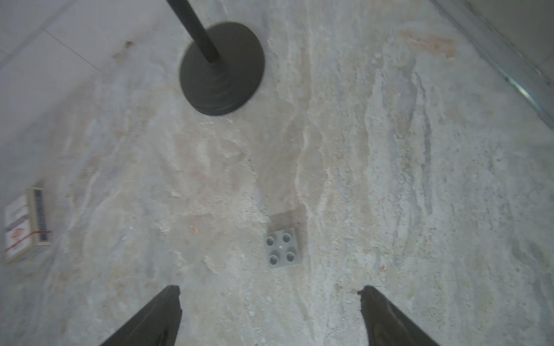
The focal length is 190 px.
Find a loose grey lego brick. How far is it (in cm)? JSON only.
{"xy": [282, 251], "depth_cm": 18.9}
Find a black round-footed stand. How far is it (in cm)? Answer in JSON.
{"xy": [222, 69], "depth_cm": 25.0}
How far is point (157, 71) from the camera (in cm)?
29.4
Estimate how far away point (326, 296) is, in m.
0.19
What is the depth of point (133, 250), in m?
0.25
